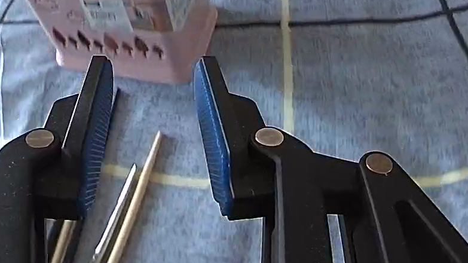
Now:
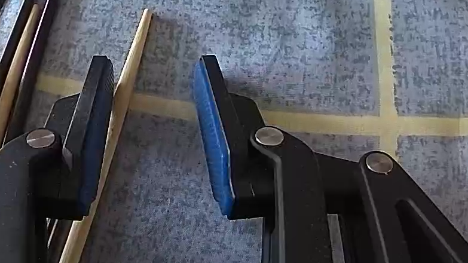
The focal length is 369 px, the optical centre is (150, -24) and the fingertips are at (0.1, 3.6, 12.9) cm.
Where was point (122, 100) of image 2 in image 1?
[145, 177]
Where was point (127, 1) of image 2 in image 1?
[149, 126]
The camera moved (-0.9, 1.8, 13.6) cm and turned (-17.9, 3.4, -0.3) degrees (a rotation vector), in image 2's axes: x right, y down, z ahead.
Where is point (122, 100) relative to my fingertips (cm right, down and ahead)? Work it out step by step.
In image 1: (145, 177)
Lens distortion: too large to triangulate
Depth: about 12.6 cm
Right of the camera: about -1.0 cm
Down from the camera: about 4.4 cm
From the fingertips = (right, down, depth) - fingertips = (-1.0, 4.4, 12.6) - (0.1, 3.6, 12.9) = (-1.1, 0.8, -0.3) cm
Is that point where the fingertips would close? yes
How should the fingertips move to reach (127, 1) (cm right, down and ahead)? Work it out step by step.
In image 1: (149, 126)
Lens distortion: small
Without the rotation = (149, 126) rotated by (17.9, -3.4, 0.3) degrees = (127, 3)
Disparity in y = 3 - 1 = 2 px, too small to triangulate
Depth: about 15.3 cm
Right of the camera = (x - centre x) * depth / focal length = (127 - 150) * 15.3 / 369 = -1.0 cm
Down from the camera = (y - centre y) * depth / focal length = (1 - (-24)) * 15.3 / 369 = 1.0 cm
From the fingertips = (right, down, depth) - fingertips = (-1.0, 1.0, 15.3) - (0.1, 3.6, 12.9) = (-1.1, -2.6, 2.4) cm
Is that point where the fingertips would close? no
